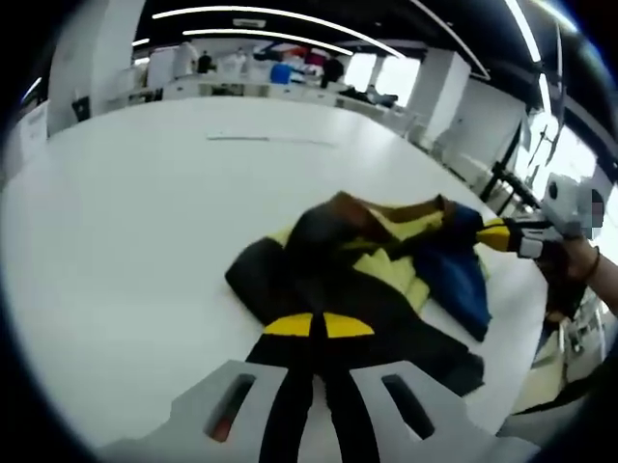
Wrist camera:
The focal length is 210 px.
In this picture, how far from the camera is the spot at pixel (x=355, y=269) in cm?
Answer: 15 cm
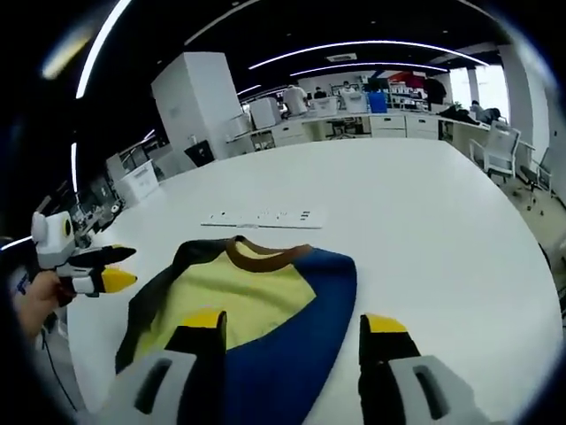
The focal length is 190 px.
In this picture, how far from the camera is the spot at pixel (x=443, y=190) in cm?
Answer: 28 cm
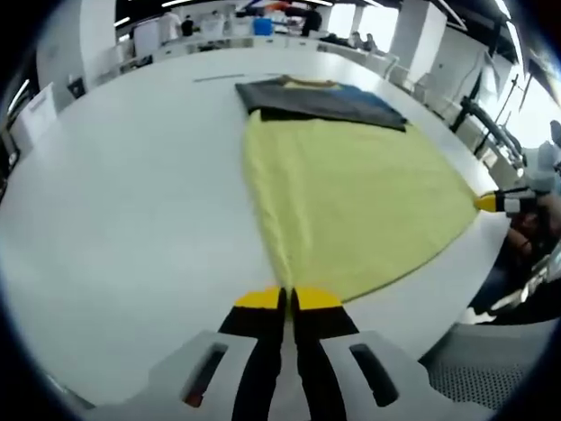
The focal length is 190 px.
In this picture, how far from the camera is the spot at pixel (x=365, y=287) in cm?
Answer: 12 cm
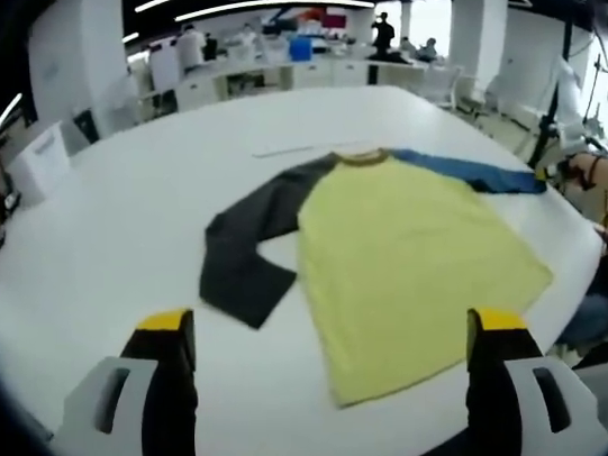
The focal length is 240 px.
In this picture, how far from the camera is the spot at pixel (x=130, y=284) in cm?
Answer: 28 cm
